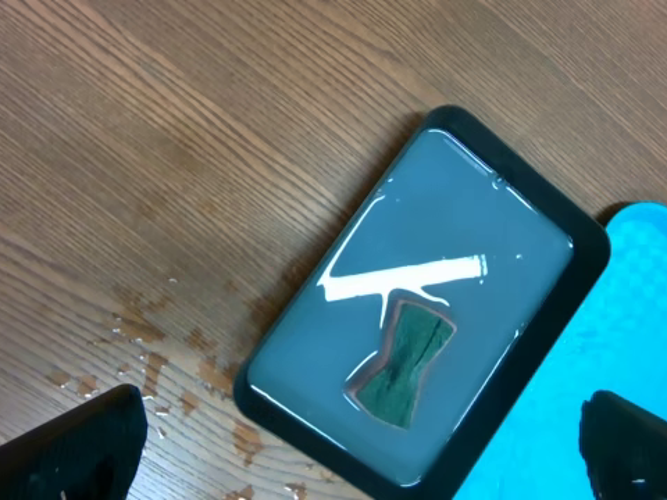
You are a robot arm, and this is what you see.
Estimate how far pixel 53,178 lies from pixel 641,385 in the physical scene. approx. 51.1 cm
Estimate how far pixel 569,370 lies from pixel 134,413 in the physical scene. approx. 38.2 cm
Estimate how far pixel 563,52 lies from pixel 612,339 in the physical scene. approx. 25.8 cm
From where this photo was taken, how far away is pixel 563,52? approx. 38.1 cm
